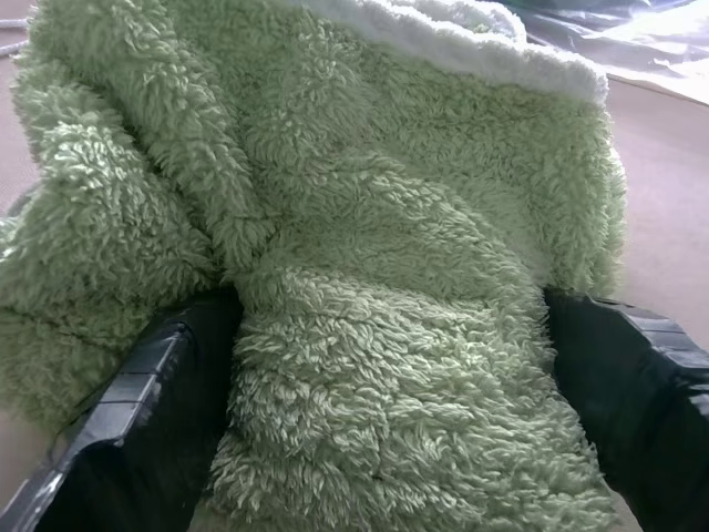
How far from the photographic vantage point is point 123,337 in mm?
75

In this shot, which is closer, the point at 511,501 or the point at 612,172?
the point at 511,501

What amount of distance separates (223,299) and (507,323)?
0.176 feet

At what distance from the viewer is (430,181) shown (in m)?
0.087

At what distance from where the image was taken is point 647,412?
0.065 meters

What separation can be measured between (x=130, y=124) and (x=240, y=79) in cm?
2.2

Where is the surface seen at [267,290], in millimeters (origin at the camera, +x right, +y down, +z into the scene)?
(-15, 5, 80)

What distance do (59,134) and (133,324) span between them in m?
0.033

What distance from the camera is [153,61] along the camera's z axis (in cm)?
7.5

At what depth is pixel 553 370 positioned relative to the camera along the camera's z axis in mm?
88

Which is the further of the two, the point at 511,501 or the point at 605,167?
the point at 605,167

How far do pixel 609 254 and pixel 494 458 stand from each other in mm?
57

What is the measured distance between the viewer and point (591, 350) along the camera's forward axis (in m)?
0.079

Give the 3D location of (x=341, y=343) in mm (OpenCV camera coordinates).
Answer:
(-1, 13, 72)

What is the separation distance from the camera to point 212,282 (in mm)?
85

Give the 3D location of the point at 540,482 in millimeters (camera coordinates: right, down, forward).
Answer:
(29, 32, 64)

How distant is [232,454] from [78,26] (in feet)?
0.250

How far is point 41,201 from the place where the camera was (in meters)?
0.065

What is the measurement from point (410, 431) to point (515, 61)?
0.237 ft

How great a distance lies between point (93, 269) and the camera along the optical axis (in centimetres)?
7.0

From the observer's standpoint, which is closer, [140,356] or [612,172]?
[140,356]
